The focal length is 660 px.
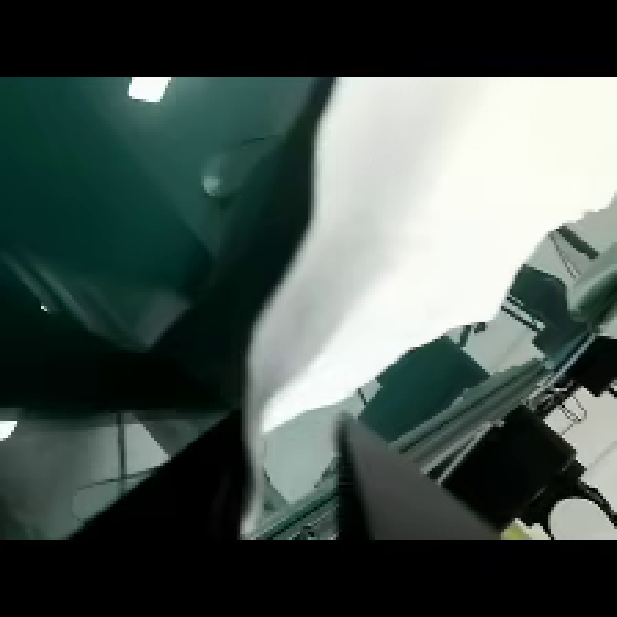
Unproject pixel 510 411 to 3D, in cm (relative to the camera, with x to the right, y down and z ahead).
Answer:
(22.3, 9.3, 66.2)

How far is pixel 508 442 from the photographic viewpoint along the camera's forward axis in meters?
0.659

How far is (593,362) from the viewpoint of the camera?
3.831 feet

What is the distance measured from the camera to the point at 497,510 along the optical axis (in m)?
0.654

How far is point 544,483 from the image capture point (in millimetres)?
648

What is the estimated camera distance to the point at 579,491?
65.7cm

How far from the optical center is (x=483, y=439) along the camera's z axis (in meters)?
0.663

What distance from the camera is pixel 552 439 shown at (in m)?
0.655

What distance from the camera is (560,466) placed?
649 millimetres

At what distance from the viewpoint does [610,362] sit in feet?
3.803
